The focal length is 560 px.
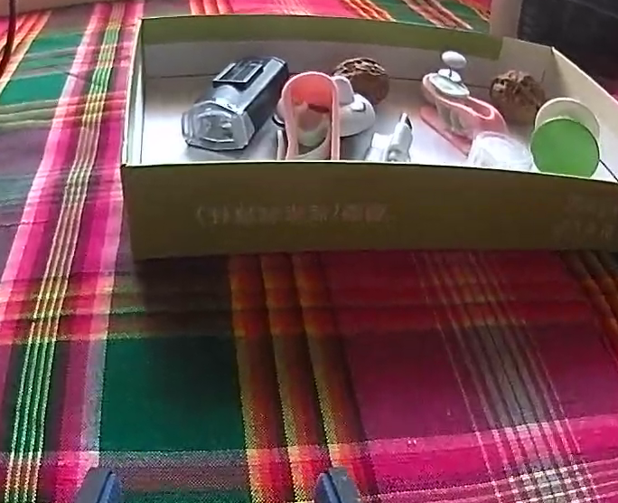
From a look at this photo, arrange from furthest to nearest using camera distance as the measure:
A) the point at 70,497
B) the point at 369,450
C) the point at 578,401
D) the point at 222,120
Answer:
1. the point at 222,120
2. the point at 578,401
3. the point at 369,450
4. the point at 70,497

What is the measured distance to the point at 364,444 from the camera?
135mm

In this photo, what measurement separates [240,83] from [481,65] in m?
0.159

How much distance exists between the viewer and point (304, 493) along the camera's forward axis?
12.3 centimetres

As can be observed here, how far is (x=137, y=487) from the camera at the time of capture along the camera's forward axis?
118 millimetres

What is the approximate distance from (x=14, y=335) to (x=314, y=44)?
0.211 meters

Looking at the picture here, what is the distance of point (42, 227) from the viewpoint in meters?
0.183

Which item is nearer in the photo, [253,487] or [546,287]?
[253,487]

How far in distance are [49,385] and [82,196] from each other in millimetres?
87

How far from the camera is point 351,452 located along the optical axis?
0.133 m

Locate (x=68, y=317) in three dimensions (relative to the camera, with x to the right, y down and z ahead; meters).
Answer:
(-0.072, 0.018, 0.154)

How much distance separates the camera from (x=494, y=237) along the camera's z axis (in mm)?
195

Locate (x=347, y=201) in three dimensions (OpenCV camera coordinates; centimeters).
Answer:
(1.2, -1.6, 17.1)

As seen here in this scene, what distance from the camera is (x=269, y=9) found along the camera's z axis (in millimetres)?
392

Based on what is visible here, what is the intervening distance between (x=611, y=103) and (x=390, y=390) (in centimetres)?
21.8

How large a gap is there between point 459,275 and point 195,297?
9.0cm

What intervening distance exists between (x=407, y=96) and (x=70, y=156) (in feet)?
0.569

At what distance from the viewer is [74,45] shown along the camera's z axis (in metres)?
0.321

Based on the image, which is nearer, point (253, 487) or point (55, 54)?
point (253, 487)

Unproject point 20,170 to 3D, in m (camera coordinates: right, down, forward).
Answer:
(-0.119, -0.038, 0.210)

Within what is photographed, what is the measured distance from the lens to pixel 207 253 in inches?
6.91

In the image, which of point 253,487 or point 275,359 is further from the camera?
point 275,359

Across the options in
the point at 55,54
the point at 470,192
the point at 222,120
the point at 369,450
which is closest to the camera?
the point at 369,450
